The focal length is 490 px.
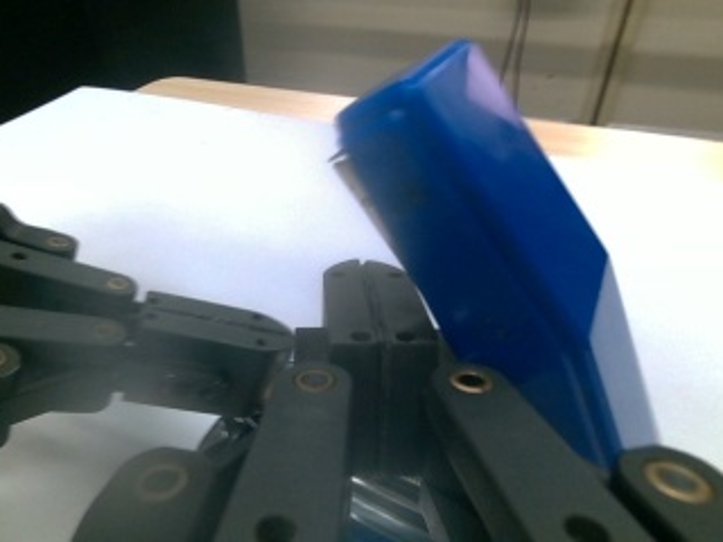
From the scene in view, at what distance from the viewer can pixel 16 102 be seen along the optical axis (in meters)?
0.729

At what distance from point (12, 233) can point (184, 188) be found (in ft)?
0.528

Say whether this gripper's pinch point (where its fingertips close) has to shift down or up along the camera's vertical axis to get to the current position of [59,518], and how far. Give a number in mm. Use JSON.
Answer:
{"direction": "down", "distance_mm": 66}

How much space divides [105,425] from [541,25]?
1.350m

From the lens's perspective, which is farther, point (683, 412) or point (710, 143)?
point (710, 143)

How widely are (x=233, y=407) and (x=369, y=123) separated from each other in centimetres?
8.6

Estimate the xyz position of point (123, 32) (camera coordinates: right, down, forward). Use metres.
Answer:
(-0.435, -0.436, 0.856)

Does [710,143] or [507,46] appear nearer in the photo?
[710,143]

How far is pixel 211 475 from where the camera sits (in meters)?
0.052

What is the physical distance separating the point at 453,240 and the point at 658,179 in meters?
0.253

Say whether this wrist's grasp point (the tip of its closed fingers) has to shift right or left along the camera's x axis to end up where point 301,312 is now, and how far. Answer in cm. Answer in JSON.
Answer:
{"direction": "left", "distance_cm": 2.4}

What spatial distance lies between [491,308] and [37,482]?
5.95 inches

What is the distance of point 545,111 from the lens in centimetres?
134.3

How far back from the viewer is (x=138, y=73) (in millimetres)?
906

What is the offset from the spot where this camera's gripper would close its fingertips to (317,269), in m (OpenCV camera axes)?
(-0.019, -0.007, 0.108)

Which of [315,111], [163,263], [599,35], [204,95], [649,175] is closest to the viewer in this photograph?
[163,263]

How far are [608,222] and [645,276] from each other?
0.039 m

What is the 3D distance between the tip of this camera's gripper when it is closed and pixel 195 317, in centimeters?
4.1

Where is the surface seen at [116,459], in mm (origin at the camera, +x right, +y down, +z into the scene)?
(-78, 60, 150)

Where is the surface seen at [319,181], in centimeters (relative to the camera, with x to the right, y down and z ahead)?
(-2.4, -5.1, 28.1)

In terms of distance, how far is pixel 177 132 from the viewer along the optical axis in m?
0.341

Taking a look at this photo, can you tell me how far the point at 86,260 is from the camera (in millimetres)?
228

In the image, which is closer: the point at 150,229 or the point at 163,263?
the point at 163,263

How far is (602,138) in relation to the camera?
0.357 m

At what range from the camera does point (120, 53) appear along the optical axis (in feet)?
2.820

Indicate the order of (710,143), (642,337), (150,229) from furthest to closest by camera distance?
(710,143) > (150,229) > (642,337)

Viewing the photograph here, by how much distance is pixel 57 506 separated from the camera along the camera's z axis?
0.138m
